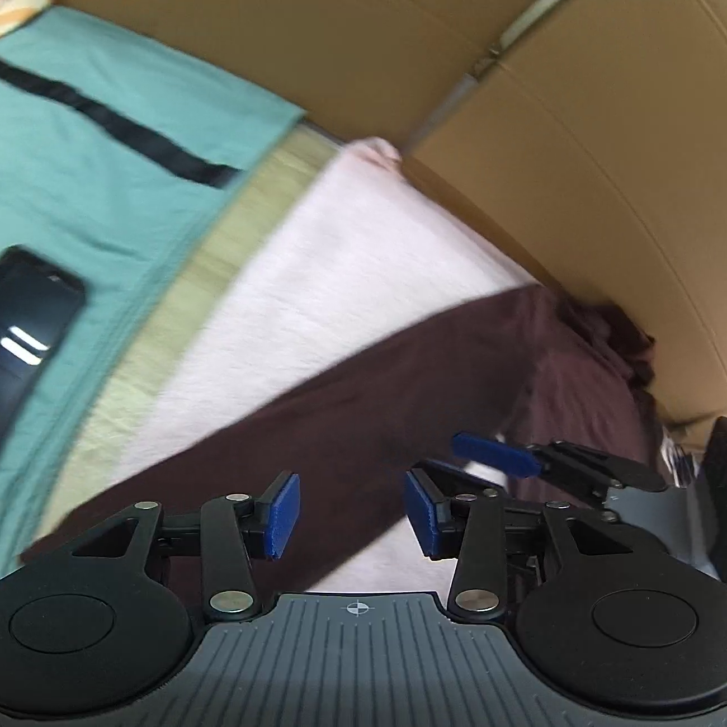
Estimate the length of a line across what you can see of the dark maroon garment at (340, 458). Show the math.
True size: about 10.8 cm
Opposite edges: (311, 379), (371, 541)
Size in pixels = sqrt((371 - 311)^2 + (541 - 379)^2) = 173 px
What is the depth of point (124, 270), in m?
0.225
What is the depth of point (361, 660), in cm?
5.0
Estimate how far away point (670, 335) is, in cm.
45.5
